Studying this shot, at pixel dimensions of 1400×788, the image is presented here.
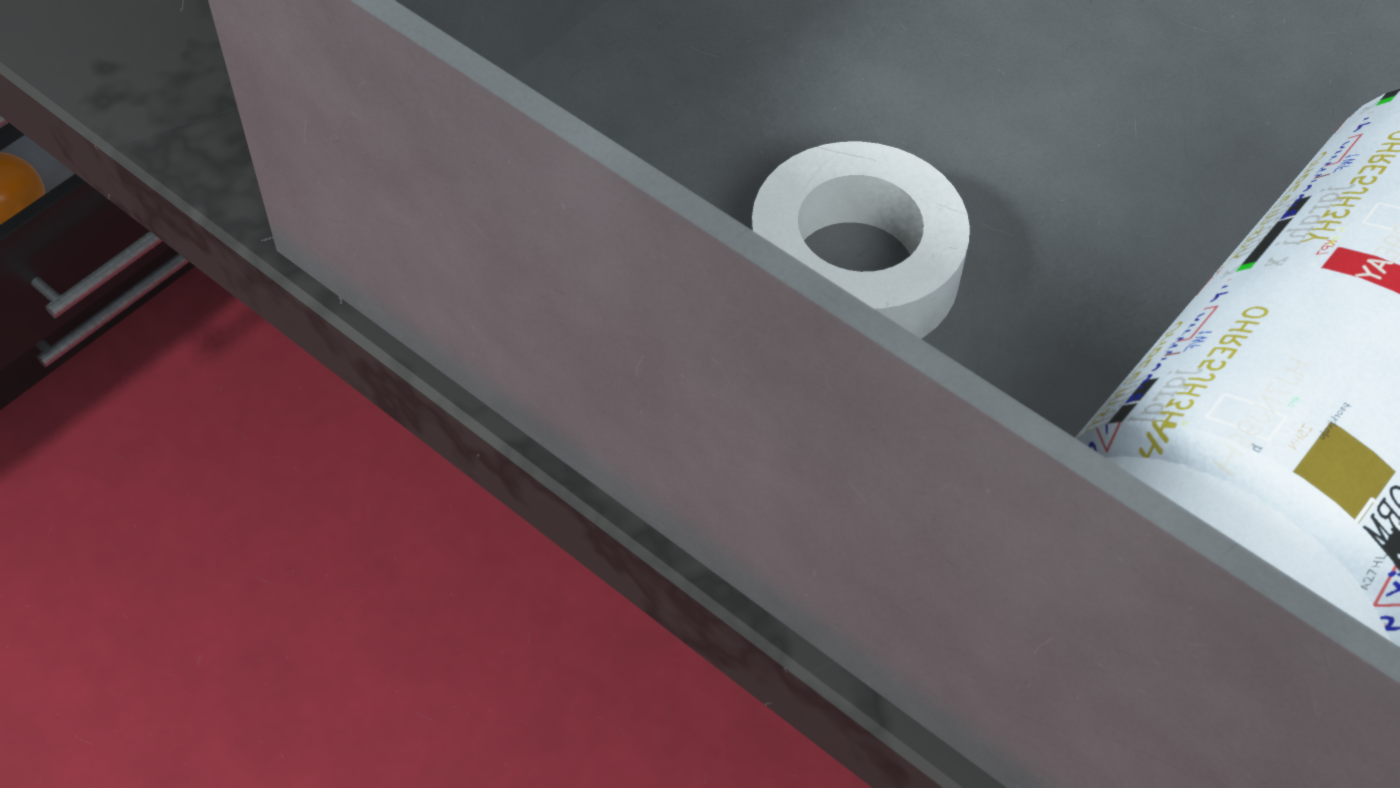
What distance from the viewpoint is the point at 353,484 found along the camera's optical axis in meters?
1.415

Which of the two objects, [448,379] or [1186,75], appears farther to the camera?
[1186,75]

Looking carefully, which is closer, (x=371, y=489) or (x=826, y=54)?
(x=826, y=54)

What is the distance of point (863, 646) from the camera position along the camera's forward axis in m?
0.394

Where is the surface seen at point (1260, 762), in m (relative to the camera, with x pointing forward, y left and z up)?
(0.317, -0.099, -0.065)

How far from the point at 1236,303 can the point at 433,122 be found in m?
0.170

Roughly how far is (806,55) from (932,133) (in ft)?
0.148

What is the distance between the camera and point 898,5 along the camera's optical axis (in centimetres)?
52.6

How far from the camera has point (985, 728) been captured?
38.0 centimetres

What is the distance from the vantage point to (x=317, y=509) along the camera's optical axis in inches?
55.18

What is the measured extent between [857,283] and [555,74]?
0.396 feet

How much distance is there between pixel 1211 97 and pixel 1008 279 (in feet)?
0.304

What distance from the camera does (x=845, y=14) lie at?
20.62 inches

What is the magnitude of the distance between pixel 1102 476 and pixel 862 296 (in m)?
0.151

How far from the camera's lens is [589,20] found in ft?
1.706

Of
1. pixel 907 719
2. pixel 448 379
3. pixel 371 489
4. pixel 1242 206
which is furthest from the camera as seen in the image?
pixel 371 489

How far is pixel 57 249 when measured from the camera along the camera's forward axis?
128.5 centimetres

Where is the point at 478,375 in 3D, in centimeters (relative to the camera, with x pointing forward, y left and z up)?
(43.8, 5.4, 0.5)

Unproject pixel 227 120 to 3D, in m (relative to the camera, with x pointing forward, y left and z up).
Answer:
(0.499, 0.132, 0.076)

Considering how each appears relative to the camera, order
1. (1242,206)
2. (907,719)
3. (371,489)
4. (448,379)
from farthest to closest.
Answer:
1. (371,489)
2. (1242,206)
3. (448,379)
4. (907,719)

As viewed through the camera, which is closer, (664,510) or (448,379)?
(664,510)

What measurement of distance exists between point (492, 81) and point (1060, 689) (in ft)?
0.528

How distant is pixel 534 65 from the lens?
50.9 cm
